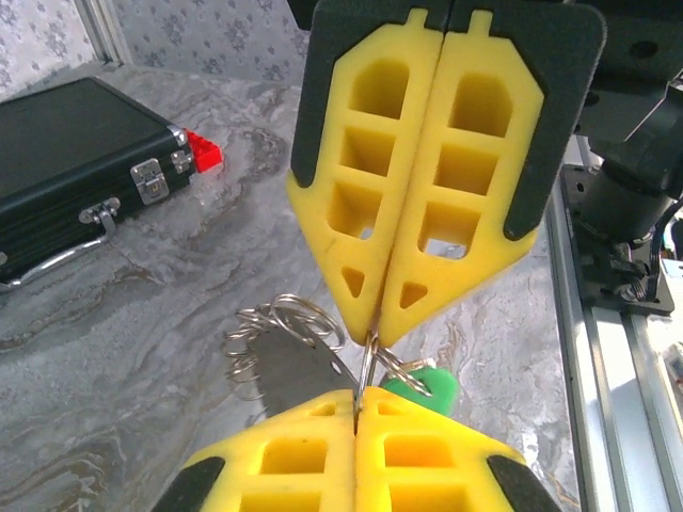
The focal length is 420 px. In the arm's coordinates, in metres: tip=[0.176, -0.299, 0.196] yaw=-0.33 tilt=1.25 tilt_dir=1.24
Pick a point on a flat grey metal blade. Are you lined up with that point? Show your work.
Flat grey metal blade: at (299, 368)
Going straight down, the gripper lands: below the image
Gap right in the image ≈ -0.037 m
Gap up in the image ≈ 0.111 m
Image right, in the arm's axes = (cos(yaw), sin(yaw)) = (cos(-0.33), sin(-0.33)) = (0.946, -0.324)
Image up, in the arm's axes = (-sin(yaw), cos(yaw)) = (0.324, 0.946)
Move = gap right × image right + gap up × image up = -0.037 × (0.946, -0.324) + 0.111 × (0.324, 0.946) = (0.001, 0.117) m
New position = tip + move = (0.176, -0.299) + (0.001, 0.117) = (0.177, -0.182) m
Length of the move = √(0.001² + 0.117²) = 0.117 m
Lined up (within 0.02 m)? 0.117 ≥ 0.02, so no
